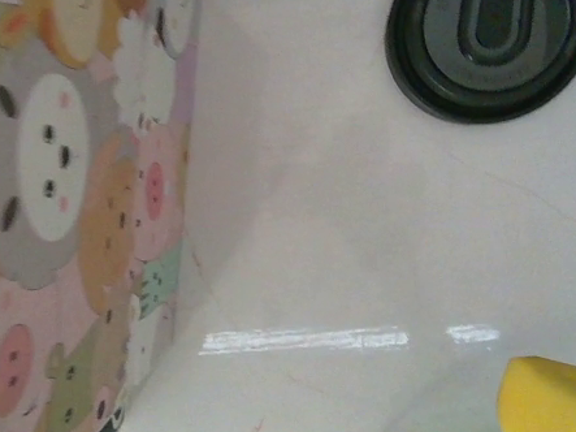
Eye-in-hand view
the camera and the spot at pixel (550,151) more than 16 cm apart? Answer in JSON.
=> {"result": true}
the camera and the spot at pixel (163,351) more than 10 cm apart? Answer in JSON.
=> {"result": true}
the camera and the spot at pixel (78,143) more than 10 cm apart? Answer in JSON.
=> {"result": true}
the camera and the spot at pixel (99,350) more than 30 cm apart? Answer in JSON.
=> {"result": false}
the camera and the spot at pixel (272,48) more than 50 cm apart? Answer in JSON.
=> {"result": false}
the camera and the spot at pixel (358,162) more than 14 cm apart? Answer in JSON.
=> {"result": true}
